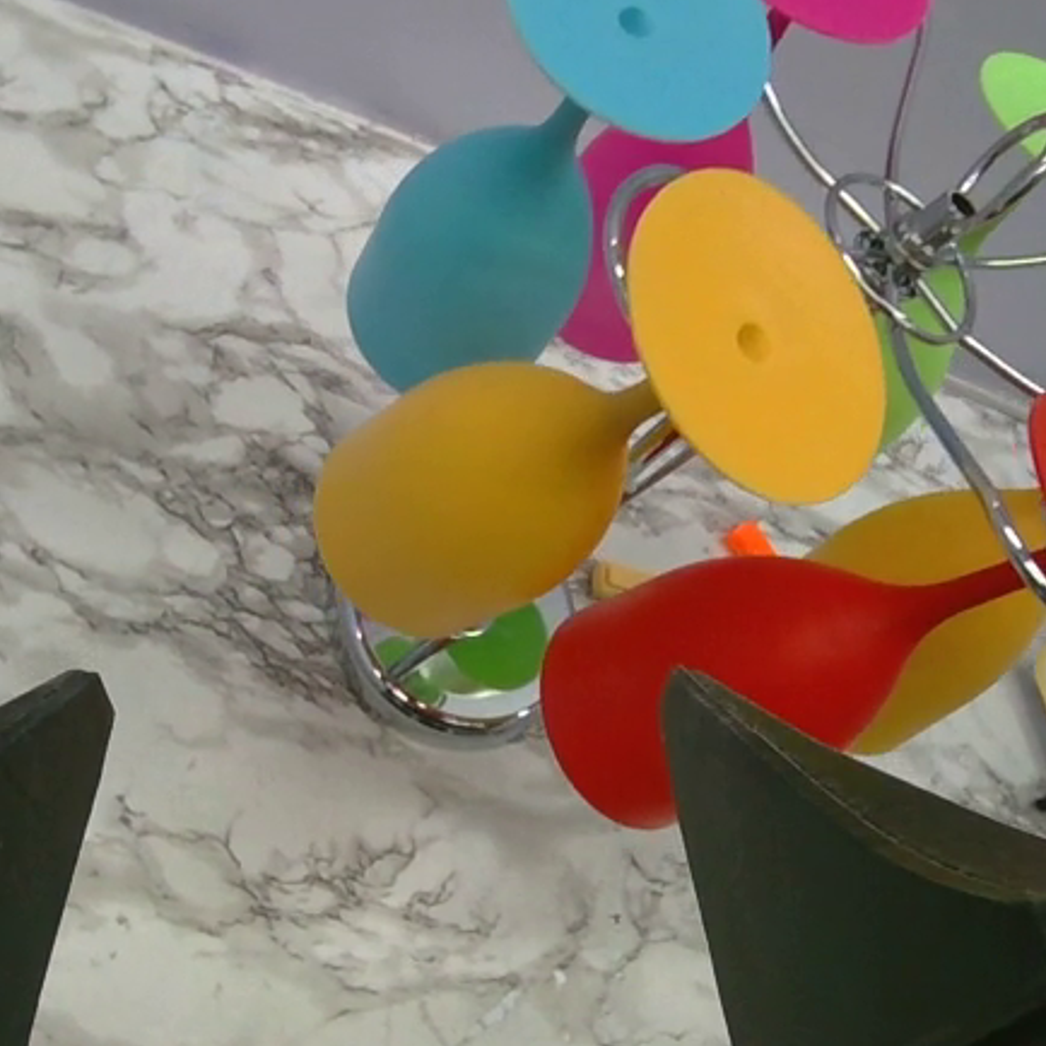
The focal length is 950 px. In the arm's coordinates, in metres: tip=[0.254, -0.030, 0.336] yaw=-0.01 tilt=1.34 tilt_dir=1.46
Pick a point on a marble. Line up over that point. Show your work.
Marble: at (3, 413)
Where the gripper would land: (132, 903)
Error right in the picture ~ -0.096 m
Error up in the picture ~ 0.237 m
Picture right, in the arm's axes = (cos(yaw), sin(yaw)) = (cos(-0.01), sin(-0.01)) = (1.000, -0.010)
Picture up, in the arm's axes = (-sin(yaw), cos(yaw)) = (0.010, 1.000)
Move = error right * picture right + error up * picture up = -0.096 * (1.000, -0.010) + 0.237 * (0.010, 1.000) = (-0.094, 0.238) m
Target = tip + move = (0.254, -0.030) + (-0.094, 0.238) = (0.160, 0.208) m
Distance to move = sqrt((-0.094)**2 + 0.238**2) = 0.256 m
Lined up to begin with (within 0.02 m)? 0.256 >= 0.02, so no
